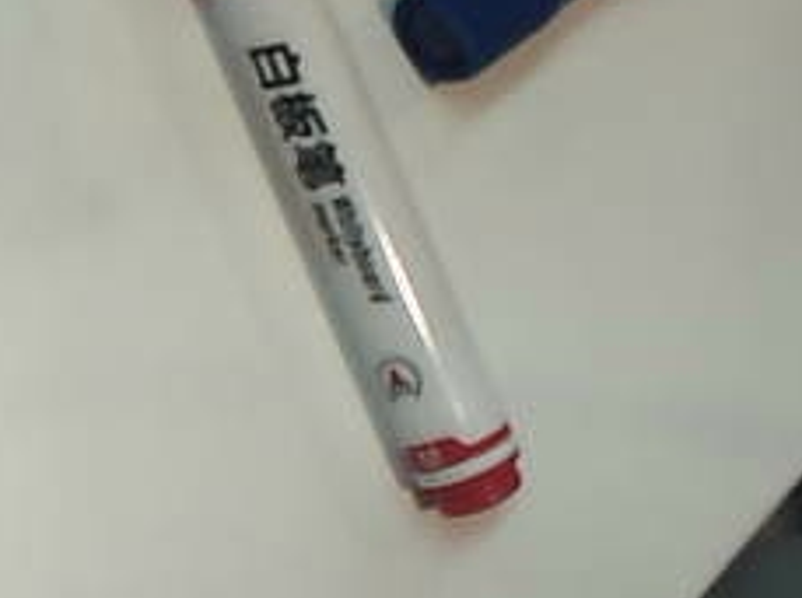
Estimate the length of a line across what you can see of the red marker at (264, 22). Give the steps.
True size ≈ 1.5 cm
Opposite edges: (215, 42), (319, 0)
Size in the image = √((319 − 215)² + (42 − 0)²) = 112 px
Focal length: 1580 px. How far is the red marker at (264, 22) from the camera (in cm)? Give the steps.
Depth = focal length × true size / size in the image = 1580 × 1.5 / 112 = 21.2 cm
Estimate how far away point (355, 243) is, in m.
0.218
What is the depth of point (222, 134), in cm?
22.3
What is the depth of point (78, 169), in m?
0.215
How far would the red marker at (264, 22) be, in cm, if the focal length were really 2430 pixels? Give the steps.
Depth = focal length × true size / size in the image = 2430 × 1.5 / 112 = 32.5 cm
